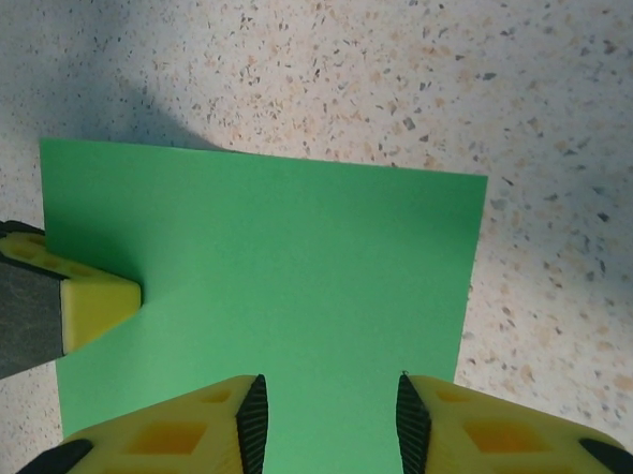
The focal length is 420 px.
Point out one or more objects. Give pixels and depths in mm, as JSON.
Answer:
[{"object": "flat paper", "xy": [271, 257], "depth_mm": 178}]

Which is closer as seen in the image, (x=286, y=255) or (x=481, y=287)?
(x=481, y=287)

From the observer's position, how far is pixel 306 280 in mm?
169

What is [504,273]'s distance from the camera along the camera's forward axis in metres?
0.127

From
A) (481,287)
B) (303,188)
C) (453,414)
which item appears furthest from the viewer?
(303,188)

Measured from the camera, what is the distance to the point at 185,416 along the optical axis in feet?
0.236

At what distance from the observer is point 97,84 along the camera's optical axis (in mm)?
253

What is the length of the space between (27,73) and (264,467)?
311 millimetres

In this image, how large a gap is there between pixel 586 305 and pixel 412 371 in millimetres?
59

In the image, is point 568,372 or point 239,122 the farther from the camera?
point 239,122

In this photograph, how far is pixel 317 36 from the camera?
162 mm

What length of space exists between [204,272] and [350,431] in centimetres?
9.6

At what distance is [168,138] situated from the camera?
8.50 inches

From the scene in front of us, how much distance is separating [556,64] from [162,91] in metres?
0.180

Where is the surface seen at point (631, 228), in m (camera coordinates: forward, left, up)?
(0.108, -0.083, 0.002)

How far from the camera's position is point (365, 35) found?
0.492ft

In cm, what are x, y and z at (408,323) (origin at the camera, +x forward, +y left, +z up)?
(14.5, -3.2, -3.0)

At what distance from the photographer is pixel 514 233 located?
125 mm
